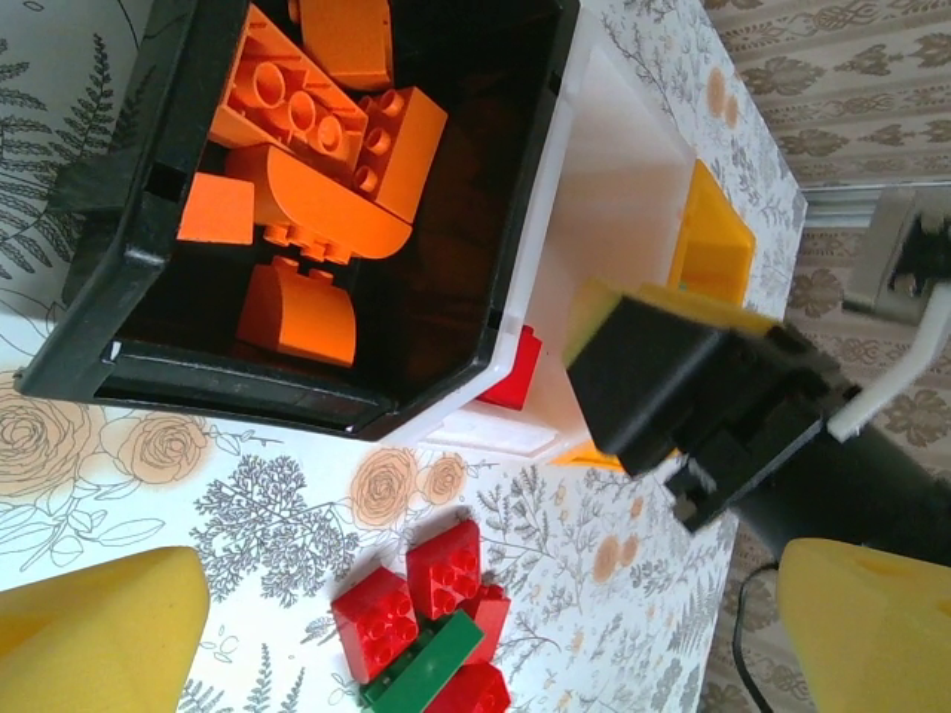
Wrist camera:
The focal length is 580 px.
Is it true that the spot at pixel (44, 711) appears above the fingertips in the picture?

no

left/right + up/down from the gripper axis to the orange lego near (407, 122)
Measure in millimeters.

30 millimeters left and 57 millimeters up

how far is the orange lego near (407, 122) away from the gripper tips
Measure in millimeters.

174 millimeters

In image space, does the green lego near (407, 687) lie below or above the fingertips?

below

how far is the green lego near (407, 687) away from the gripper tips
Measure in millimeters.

222 millimeters

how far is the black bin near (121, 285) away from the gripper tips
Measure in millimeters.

97 millimeters

